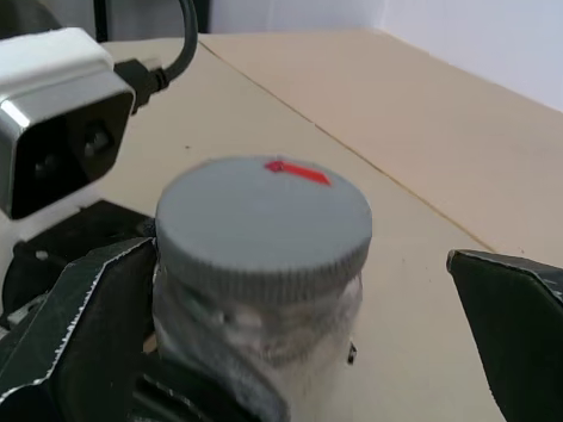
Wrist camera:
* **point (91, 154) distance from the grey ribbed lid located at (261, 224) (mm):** 79
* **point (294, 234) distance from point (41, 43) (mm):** 93
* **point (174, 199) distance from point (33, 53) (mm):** 62
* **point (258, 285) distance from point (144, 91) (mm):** 108
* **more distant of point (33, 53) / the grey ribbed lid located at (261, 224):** point (33, 53)
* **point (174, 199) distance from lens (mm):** 105
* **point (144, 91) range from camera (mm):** 167
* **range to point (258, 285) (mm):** 87
